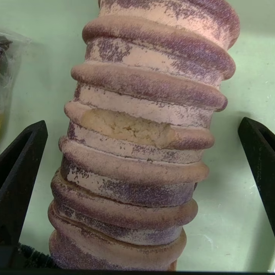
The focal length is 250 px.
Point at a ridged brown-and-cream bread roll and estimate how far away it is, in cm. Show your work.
Location: (141, 153)
Edges: (69, 120), (211, 146)
Size in the image = √((211 - 69)² + (146 - 120)²) = 144 px
Real size ≈ 6.0 cm
Distance from the camera = focal length × real size / size in the image = 250 × 6.0 / 144 = 10.4 cm
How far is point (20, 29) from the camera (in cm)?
13.7
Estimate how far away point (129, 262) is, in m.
0.102
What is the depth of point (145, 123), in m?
0.094
